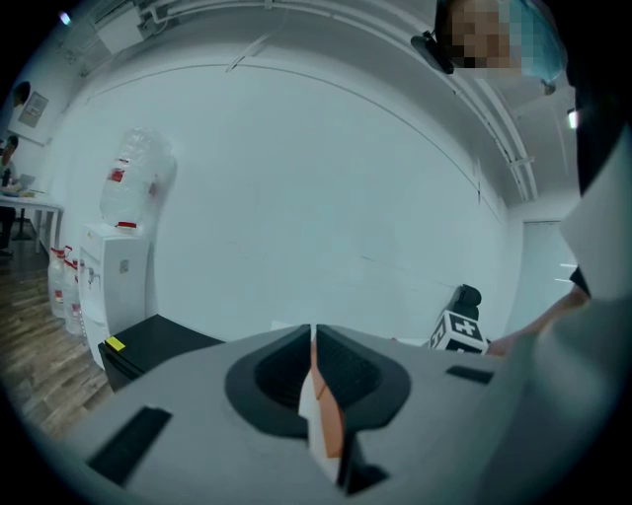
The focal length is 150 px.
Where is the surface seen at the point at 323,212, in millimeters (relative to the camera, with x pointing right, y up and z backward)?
(39, 198, -729)

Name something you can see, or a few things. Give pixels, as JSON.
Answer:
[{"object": "water dispenser", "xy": [119, 266]}]

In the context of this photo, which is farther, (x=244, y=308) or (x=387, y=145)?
(x=387, y=145)

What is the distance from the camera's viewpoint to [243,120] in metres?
0.610

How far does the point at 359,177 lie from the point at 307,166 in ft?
0.968

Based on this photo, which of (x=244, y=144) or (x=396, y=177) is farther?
(x=396, y=177)

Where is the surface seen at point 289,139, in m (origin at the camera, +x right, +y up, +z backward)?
(-0.137, 0.597, -0.673)

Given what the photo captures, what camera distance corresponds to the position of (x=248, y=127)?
62.0 centimetres

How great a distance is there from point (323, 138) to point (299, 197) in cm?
38.4

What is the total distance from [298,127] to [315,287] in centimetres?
87.3

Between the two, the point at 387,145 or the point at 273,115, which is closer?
the point at 273,115

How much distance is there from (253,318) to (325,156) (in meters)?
0.920

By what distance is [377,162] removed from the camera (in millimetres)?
781

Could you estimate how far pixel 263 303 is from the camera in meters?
0.685

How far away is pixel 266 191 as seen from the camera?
0.668 meters

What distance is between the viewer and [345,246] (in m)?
0.759

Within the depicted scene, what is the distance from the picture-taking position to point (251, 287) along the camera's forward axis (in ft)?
2.207

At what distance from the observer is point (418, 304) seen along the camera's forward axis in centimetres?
89.0
